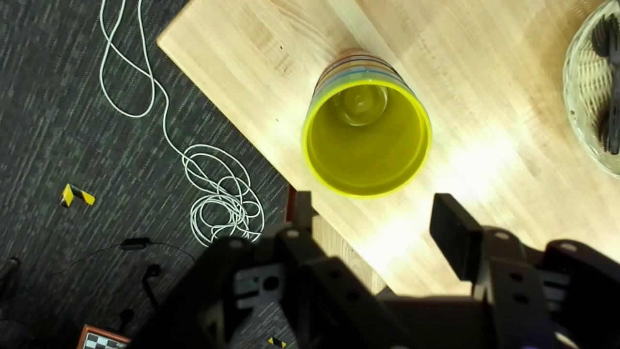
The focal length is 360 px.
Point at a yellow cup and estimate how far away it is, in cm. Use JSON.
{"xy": [366, 137], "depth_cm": 34.8}
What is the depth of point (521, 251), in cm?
11.6
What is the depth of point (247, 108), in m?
0.510
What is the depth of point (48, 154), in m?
1.722
